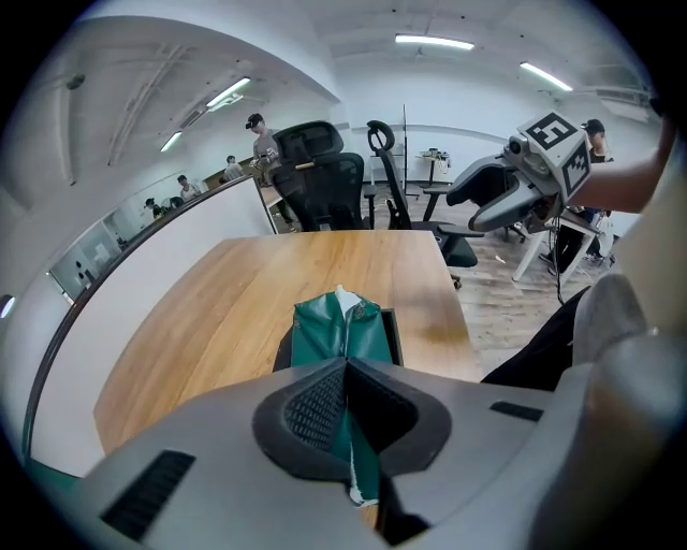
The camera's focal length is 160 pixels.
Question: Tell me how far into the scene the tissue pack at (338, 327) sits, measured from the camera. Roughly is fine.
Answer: 13 cm.

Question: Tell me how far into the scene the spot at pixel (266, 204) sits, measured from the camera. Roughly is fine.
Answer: 129 cm.

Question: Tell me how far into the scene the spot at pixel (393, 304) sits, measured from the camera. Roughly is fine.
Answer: 33 cm.

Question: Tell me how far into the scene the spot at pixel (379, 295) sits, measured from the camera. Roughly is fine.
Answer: 35 cm.

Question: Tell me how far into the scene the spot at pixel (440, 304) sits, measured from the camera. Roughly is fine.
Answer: 31 cm.

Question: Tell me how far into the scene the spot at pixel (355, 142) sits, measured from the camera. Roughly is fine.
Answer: 312 cm.

